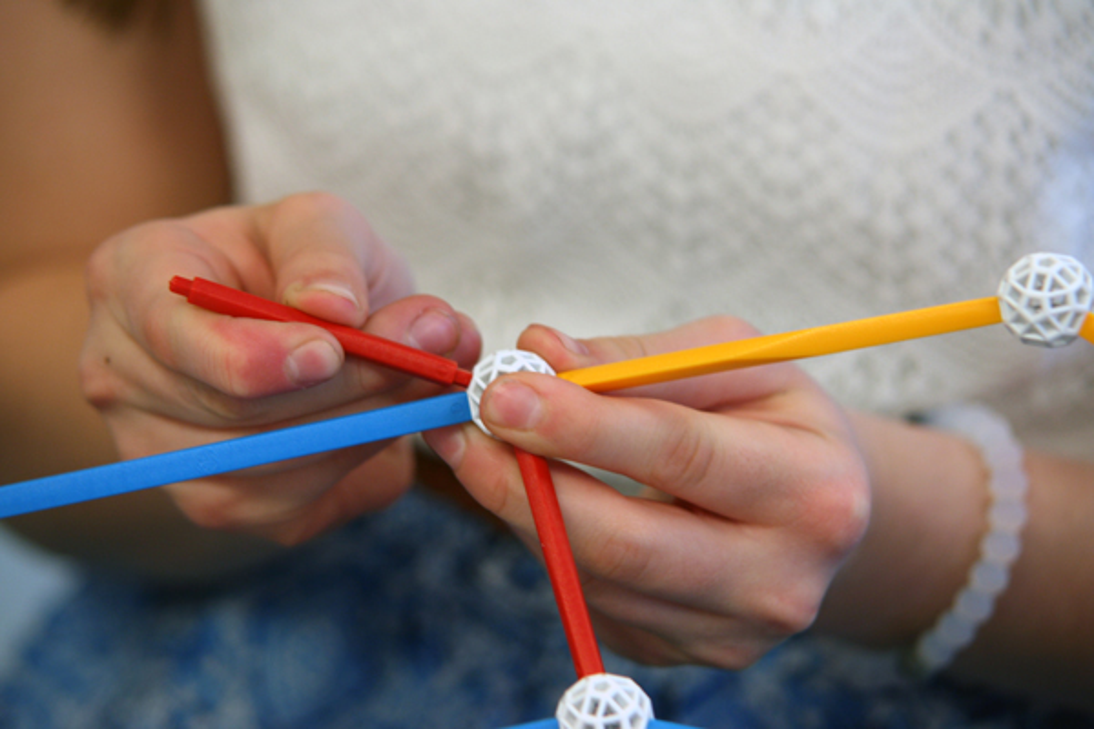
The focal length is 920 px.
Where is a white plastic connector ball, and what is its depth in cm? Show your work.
Pixel: (498, 370)
Edge pixels: (469, 400), (531, 352)
Size in the image = √((531 − 469)² + (400 − 352)²) = 78 px
Real size ≈ 1.5 cm
Distance from the camera = focal length × real size ÷ size in the image = 920 × 1.5 ÷ 78 = 17.7 cm
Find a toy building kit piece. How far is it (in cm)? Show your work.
Pixel: (341, 334)
Edge pixels: (174, 279), (469, 378)
Size in the image = √((469 − 174)² + (378 − 279)²) = 311 px
Real size ≈ 6.1 cm
Distance from the camera = focal length × real size ÷ size in the image = 920 × 6.1 ÷ 311 = 18.0 cm
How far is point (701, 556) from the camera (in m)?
0.181
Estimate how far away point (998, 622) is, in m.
0.250
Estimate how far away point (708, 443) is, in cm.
17.3
